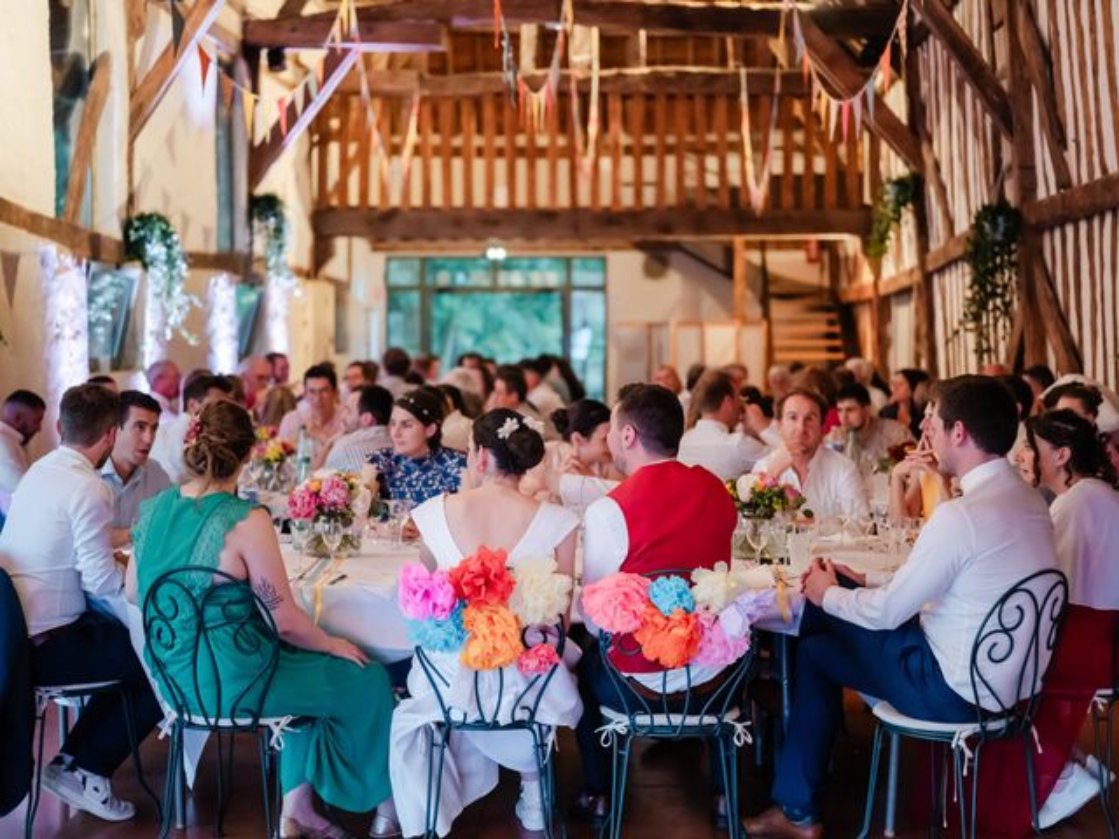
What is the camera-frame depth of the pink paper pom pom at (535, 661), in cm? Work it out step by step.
Edge pixels: (517, 660), (560, 660)
True size across the view ≈ 11.3 cm
Size in pixels = 560 - 517 = 43 px
Focal length ≈ 1430 px
Distance = focal length * true size / size in pixels = 1430 * 11.3 / 43 = 375.8 cm
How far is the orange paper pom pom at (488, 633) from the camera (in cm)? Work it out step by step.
Edge pixels: (492, 604), (492, 670)
True size across the view ≈ 16.8 cm
Size in pixels = 670 - 604 = 66 px
Distance = focal length * true size / size in pixels = 1430 * 16.8 / 66 = 364.0 cm
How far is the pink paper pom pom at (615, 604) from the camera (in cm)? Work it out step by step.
Edge pixels: (580, 601), (649, 601)
True size across the view ≈ 17.9 cm
Size in pixels = 649 - 580 = 69 px
Distance = focal length * true size / size in pixels = 1430 * 17.9 / 69 = 371.0 cm
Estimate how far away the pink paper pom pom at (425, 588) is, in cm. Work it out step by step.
Edge pixels: (399, 599), (458, 599)
True size across the view ≈ 15.2 cm
Size in pixels = 458 - 399 = 59 px
Distance = focal length * true size / size in pixels = 1430 * 15.2 / 59 = 368.4 cm
